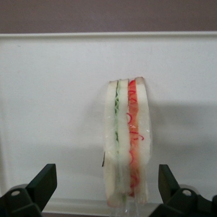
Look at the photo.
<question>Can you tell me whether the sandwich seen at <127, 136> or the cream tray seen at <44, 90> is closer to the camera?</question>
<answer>the sandwich</answer>
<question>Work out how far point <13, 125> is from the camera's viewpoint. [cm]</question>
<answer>roughly 26.9 cm</answer>
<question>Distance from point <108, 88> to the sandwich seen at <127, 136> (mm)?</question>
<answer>roughly 72 mm</answer>
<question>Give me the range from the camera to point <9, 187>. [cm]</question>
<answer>roughly 29.1 cm</answer>
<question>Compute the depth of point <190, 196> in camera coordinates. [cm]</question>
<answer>roughly 9.6 cm</answer>
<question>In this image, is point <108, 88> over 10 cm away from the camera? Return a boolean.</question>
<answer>true</answer>
